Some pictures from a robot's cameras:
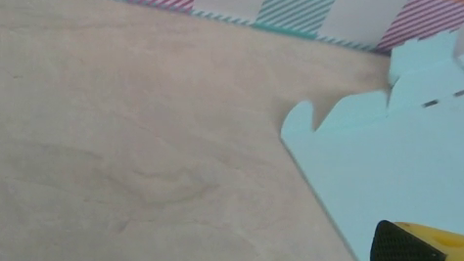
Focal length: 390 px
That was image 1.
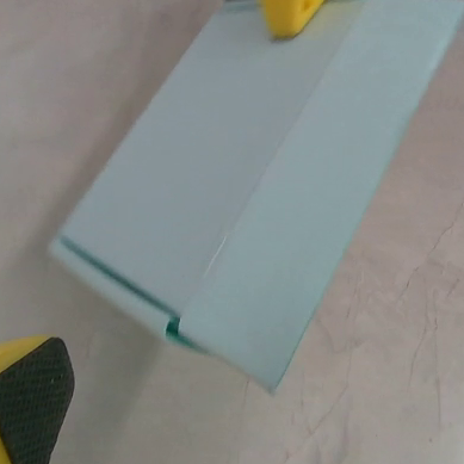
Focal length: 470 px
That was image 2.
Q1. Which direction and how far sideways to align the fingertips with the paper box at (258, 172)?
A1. 15 millimeters left, roughly.

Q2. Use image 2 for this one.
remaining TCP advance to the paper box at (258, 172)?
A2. 85 millimeters ahead.

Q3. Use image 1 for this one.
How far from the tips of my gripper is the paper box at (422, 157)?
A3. Estimated at 384 millimeters.

